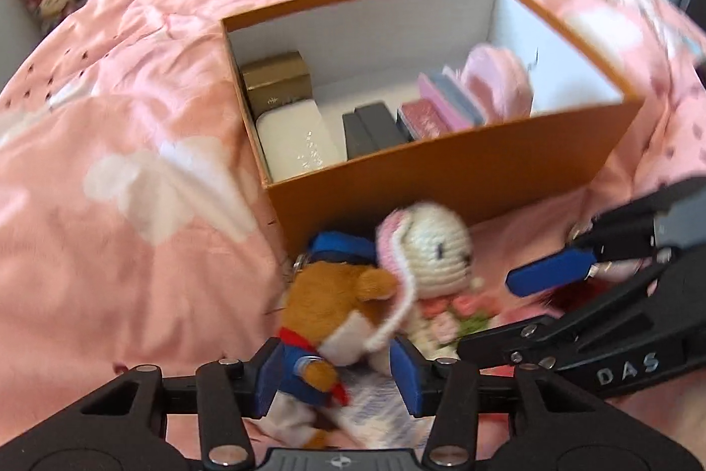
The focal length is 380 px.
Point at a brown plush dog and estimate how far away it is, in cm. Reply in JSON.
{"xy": [336, 303], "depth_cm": 19.3}
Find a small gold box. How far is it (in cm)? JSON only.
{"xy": [275, 82], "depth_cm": 30.7}
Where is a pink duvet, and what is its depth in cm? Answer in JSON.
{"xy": [107, 232], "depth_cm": 20.5}
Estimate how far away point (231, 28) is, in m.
0.284
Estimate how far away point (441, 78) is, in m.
0.235
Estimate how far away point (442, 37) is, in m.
0.361
